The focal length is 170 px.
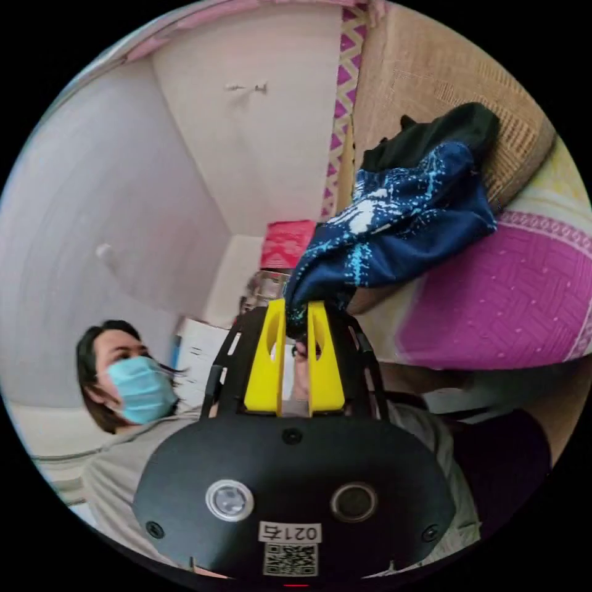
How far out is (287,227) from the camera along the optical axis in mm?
3201

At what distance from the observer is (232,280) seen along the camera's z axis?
146.81 inches

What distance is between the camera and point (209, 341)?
2659 millimetres

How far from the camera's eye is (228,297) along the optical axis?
11.993 ft

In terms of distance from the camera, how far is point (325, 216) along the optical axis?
281.8cm

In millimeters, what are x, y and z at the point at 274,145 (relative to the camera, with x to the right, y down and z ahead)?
(-314, -1973, 1659)

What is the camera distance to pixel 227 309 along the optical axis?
141.80 inches

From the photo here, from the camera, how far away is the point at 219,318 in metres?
3.57

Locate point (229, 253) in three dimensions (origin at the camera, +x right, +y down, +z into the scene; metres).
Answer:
(-1.664, -1.168, 3.872)

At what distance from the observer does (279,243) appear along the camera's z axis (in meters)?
3.20

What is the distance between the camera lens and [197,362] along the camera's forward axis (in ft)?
8.51

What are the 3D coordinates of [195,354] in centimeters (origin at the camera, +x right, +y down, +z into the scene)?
(-178.4, 88.6, 262.4)
